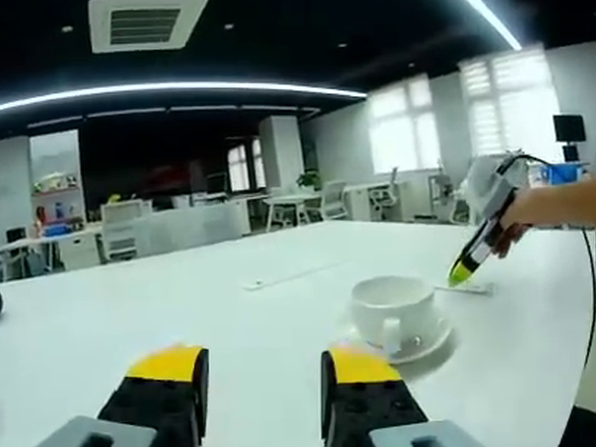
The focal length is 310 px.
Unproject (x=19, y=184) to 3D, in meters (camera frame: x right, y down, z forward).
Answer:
(-4.479, -0.593, 3.467)

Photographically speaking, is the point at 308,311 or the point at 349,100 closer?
the point at 308,311

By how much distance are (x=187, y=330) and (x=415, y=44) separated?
434.3cm

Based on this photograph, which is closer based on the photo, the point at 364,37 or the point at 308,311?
the point at 308,311

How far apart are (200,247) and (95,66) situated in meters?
2.843

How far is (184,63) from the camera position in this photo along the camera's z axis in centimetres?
312.2

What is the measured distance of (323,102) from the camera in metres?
5.994

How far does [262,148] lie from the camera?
6200 millimetres

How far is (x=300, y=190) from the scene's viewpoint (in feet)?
16.586

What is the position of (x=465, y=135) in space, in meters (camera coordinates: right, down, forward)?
(2.657, -1.324, 4.190)

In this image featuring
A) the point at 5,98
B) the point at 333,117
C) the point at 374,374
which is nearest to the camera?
the point at 374,374

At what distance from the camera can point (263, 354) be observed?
0.359 metres

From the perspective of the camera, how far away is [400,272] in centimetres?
60.9

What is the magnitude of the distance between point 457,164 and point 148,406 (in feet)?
16.993

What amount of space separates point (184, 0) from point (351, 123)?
4.712 m

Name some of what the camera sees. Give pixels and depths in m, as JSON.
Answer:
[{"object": "white coffee cup", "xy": [393, 307], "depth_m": 0.291}]

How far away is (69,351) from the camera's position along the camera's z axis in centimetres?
34.2

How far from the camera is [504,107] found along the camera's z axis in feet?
11.576
